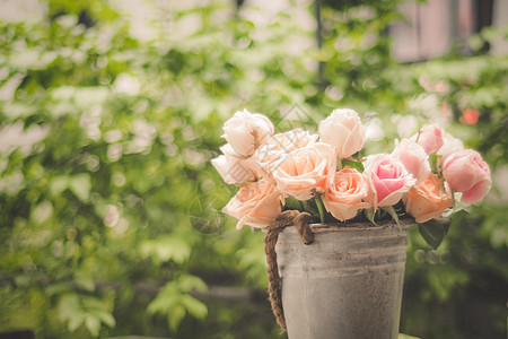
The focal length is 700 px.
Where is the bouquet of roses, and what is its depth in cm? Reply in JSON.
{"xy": [346, 176], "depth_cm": 88.2}
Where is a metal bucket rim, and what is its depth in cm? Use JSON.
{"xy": [359, 226], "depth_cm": 88.4}
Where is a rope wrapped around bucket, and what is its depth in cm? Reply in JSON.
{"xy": [272, 255], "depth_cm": 94.0}
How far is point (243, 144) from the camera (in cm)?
90.2
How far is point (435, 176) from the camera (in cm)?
92.3
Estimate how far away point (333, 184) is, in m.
0.869
